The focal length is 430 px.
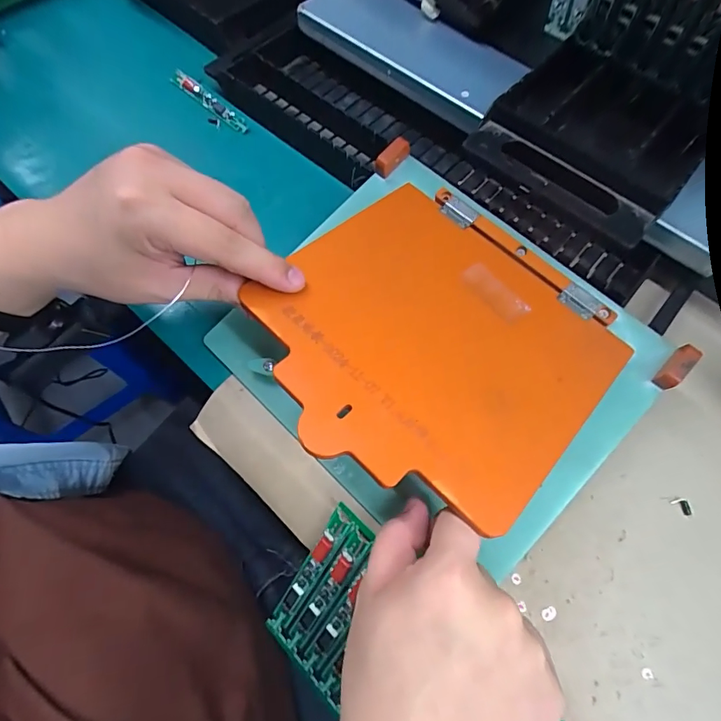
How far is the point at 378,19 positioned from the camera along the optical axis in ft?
1.489

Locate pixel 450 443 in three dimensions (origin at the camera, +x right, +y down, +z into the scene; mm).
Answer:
(48, 45, 230)

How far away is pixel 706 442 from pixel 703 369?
0.176 feet

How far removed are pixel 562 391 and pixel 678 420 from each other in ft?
0.380

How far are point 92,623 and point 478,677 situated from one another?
7.98 inches

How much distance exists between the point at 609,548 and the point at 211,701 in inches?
10.47

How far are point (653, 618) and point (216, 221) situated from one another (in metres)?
0.346

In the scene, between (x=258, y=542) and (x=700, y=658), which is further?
(x=258, y=542)

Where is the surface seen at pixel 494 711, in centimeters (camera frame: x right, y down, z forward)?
(5.4, 14.3, 17.5)

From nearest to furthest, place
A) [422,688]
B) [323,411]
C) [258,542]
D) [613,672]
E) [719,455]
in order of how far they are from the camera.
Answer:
[422,688], [323,411], [613,672], [719,455], [258,542]

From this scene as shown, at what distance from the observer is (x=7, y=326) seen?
0.944ft

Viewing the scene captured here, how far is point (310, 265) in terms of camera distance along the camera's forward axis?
26.8cm

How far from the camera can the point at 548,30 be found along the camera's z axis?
13.29 inches

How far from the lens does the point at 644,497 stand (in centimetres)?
29.0

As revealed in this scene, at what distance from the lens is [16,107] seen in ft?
1.471

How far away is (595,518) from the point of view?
28.3 centimetres

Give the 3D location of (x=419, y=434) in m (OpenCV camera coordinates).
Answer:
(0.031, 0.040, 0.229)

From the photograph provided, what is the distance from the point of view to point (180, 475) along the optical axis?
426mm

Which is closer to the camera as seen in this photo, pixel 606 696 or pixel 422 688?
pixel 422 688

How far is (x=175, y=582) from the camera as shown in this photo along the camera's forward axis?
29.0 centimetres

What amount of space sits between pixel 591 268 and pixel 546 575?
0.765 feet

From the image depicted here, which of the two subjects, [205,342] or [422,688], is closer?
[422,688]

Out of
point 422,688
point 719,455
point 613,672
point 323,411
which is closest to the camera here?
point 422,688
